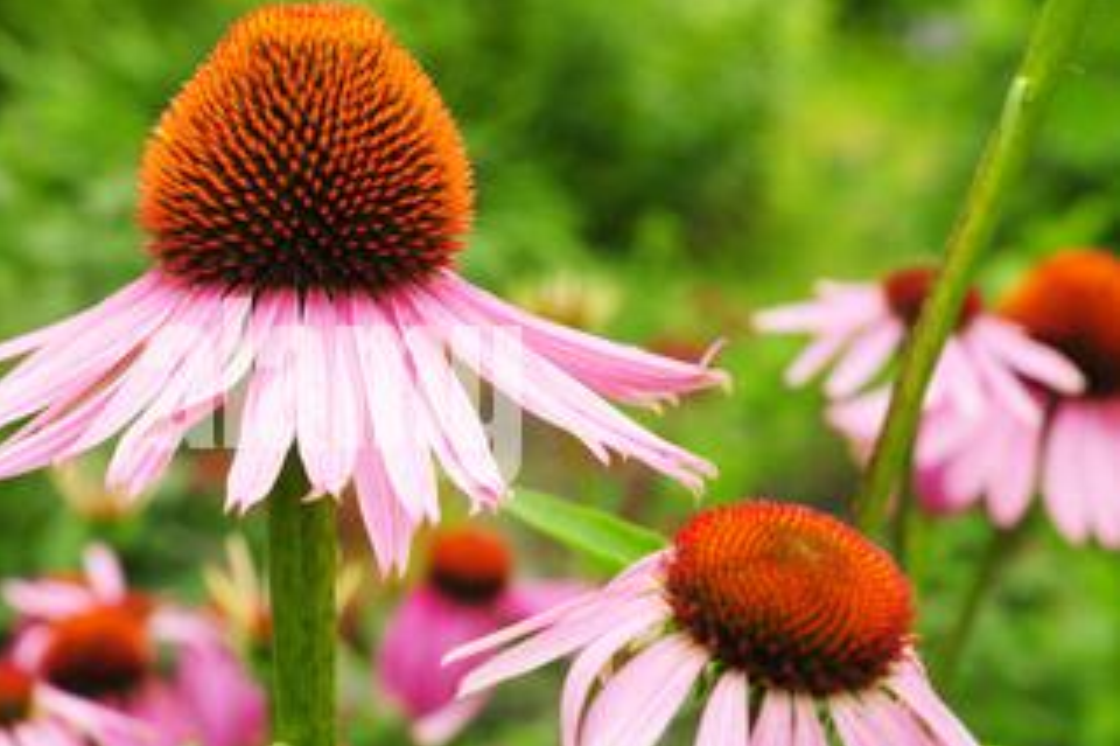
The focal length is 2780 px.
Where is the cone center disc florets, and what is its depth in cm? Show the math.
Location: (306, 162)
Opposite edges: (141, 173), (463, 148)
Size in pixels = sqrt((463 - 141)^2 + (173 - 148)^2) = 323 px
Real size: about 3.7 cm
Depth = focal length * real size / size in pixels = 2780 * 3.7 / 323 = 31.8 cm
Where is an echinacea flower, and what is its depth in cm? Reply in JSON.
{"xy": [309, 299], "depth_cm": 31.0}
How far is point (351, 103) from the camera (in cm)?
32.6
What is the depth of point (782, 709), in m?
0.284
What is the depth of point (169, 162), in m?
0.326
